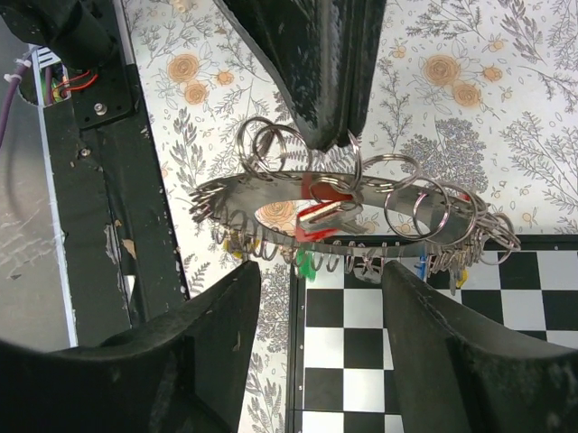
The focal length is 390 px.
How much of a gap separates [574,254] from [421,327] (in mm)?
333

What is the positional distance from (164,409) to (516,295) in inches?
13.88

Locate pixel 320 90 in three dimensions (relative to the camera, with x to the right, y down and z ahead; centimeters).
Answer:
(0.9, -3.6, 11.2)

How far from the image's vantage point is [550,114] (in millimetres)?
389

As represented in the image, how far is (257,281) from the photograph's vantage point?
0.473 ft

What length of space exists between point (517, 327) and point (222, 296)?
321 millimetres

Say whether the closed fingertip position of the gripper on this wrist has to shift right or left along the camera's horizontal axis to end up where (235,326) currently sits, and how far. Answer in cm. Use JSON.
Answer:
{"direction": "left", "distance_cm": 2.7}

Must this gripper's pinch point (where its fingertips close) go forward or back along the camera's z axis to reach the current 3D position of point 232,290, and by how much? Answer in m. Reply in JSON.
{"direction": "back", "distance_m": 0.039}

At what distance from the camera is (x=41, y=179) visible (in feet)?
1.558

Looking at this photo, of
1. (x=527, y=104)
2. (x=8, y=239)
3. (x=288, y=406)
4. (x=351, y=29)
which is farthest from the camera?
(x=8, y=239)

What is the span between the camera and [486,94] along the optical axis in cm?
40.7

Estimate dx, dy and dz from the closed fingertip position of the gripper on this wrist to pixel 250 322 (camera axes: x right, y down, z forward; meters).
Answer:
(-0.025, 0.015, -0.017)

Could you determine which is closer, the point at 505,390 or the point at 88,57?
the point at 505,390

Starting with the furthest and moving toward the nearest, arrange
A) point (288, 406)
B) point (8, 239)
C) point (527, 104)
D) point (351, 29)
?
point (8, 239) → point (527, 104) → point (288, 406) → point (351, 29)

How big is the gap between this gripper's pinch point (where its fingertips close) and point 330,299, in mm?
224

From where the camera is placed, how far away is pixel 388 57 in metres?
0.440

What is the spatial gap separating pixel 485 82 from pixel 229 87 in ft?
0.948

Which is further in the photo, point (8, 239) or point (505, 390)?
point (8, 239)

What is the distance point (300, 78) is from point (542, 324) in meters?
0.329

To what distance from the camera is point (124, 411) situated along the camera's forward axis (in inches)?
2.28

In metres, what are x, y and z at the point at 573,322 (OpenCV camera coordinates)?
(0.250, 0.093, 0.319)

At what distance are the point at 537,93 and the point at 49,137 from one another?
1.839ft

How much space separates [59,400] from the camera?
0.045m

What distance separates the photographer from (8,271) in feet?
1.479

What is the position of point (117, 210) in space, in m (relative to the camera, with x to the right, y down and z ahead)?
(-0.188, -0.006, 0.448)

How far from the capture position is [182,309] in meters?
0.099
